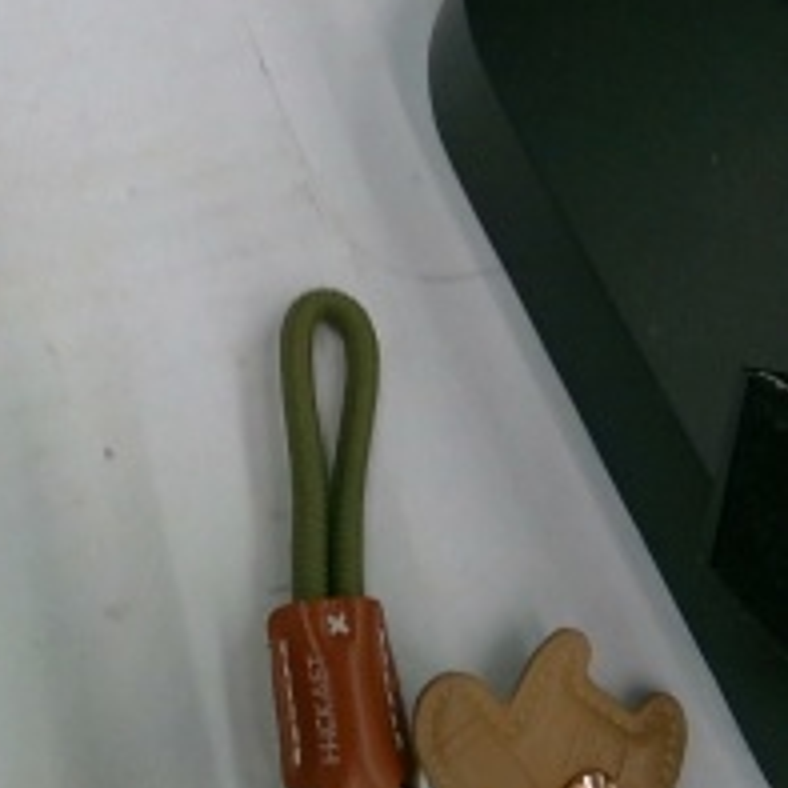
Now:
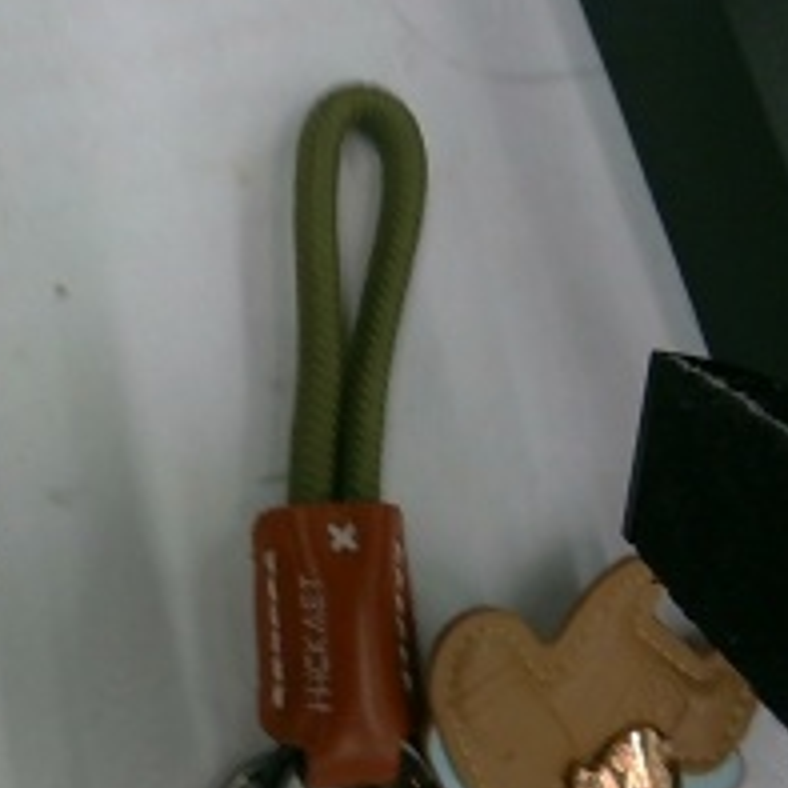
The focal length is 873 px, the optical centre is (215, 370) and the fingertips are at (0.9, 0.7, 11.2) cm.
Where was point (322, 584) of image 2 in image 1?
[325, 660]
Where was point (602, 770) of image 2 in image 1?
out of view
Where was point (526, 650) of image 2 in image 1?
[488, 707]
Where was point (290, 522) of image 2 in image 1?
[295, 614]
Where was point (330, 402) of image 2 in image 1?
[319, 523]
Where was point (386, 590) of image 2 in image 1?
[375, 666]
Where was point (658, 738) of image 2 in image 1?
[606, 780]
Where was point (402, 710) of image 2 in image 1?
[395, 763]
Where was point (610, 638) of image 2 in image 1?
[554, 696]
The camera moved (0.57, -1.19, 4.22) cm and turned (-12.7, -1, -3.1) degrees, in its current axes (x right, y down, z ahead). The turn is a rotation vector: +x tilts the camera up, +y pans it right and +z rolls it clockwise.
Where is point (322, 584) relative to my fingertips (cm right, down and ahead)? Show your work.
In image 1: (325, 660)
Lens distortion: small
Corrected for the turn = (325, 660) rotated by (12.7, 1, 3.1) degrees = (325, 463)
Disparity in y = 463 - 584 = -121 px
Pixels from centre = 463 - 370 = 93 px
Depth = (focal length * move down - pixels from centre * move ahead) / disparity = (873 * (-1.19) - 93 * 4.22) / (-121) = (-1038.87 - 392.46) / (-121) = -1431.33 / (-121) = 11.8 cm
Right of the camera = (x - centre x) * depth / focal length = (322 - 215) * 11.8 / 873 = 1.4 cm
Down from the camera = (y - centre y) * depth / focal length = (584 - 370) * 11.8 / 873 = 2.9 cm
From the fingertips = (right, down, depth) - fingertips = (1.4, 2.9, 11.8) - (0.9, 0.7, 11.2) = (0.5, 2.2, 0.6) cm
If I closed now, would that point be between the fingertips? no
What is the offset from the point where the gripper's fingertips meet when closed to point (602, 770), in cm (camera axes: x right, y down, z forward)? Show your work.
In image 1: out of view, so can't triangulate
Depth ≈ 12.5 cm
Right of the camera = (x - centre x) * depth / focal length = (602 - 215) * 12.5 / 873 = 5.5 cm
Down from the camera = (y - centre y) * depth / focal length = (770 - 370) * 12.5 / 873 = 5.7 cm
From the fingertips = (right, down, depth) - fingertips = (5.5, 5.7, 12.5) - (0.9, 0.7, 11.2) = (4.6, 5.0, 1.3) cm
If I closed now, would that point be between the fingertips? no
